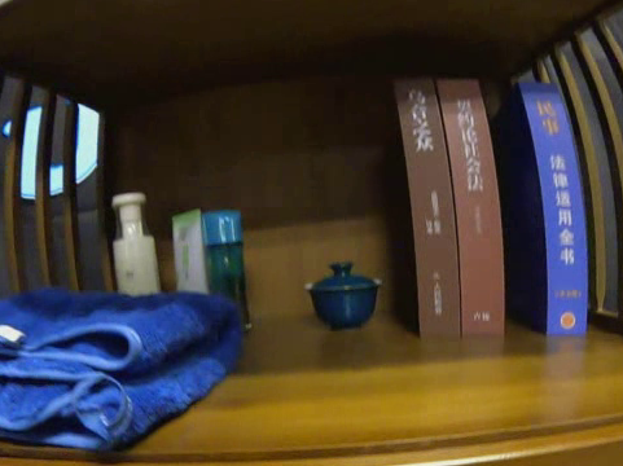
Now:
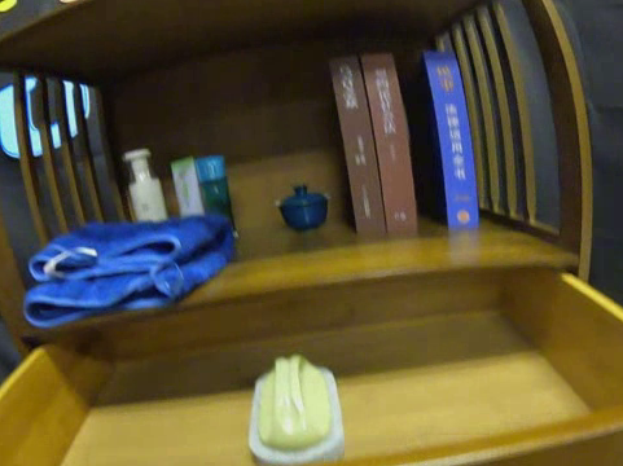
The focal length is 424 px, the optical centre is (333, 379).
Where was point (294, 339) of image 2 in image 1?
out of view
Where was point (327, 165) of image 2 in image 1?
[378, 237]
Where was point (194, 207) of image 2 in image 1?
[195, 281]
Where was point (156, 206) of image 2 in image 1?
[144, 274]
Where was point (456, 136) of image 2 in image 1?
[564, 201]
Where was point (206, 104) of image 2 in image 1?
[229, 146]
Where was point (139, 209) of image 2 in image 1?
[122, 275]
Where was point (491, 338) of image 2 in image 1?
out of view
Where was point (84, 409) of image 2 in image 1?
out of view
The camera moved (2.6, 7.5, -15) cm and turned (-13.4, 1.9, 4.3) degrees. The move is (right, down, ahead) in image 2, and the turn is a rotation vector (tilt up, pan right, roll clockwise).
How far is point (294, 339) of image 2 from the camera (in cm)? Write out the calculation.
Match in image 1: out of view, so can't triangulate
Estimated depth ≈ 48.7 cm
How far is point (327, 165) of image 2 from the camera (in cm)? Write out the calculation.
Match in image 1: (378, 237)
Lens distortion: too large to triangulate
Estimated depth ≈ 55.9 cm
